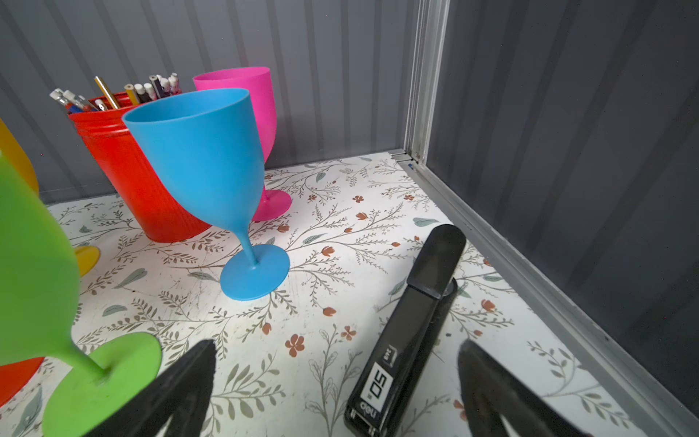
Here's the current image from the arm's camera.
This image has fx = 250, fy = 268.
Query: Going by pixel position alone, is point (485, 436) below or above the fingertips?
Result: below
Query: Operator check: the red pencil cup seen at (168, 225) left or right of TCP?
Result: left
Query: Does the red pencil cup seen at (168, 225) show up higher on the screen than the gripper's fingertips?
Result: yes
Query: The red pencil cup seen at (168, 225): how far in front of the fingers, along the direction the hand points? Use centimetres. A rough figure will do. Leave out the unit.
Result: 21
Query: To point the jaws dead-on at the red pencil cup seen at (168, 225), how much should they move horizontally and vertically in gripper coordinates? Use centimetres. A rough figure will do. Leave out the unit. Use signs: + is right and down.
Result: -20, 6
